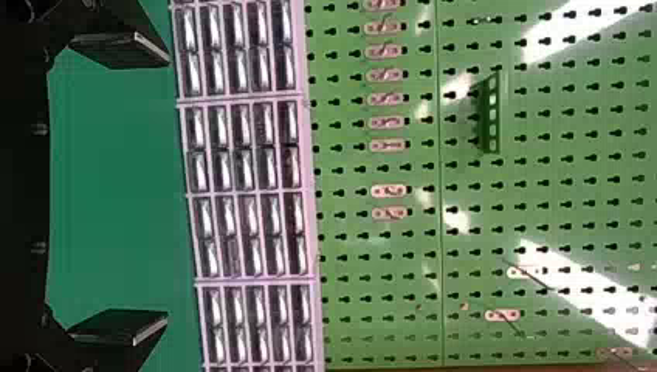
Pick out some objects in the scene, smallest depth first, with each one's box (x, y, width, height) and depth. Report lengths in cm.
1. green terminal block: [476, 71, 31, 82], 66.5 cm
2. green pegboard: [305, 0, 352, 369], 72.8 cm

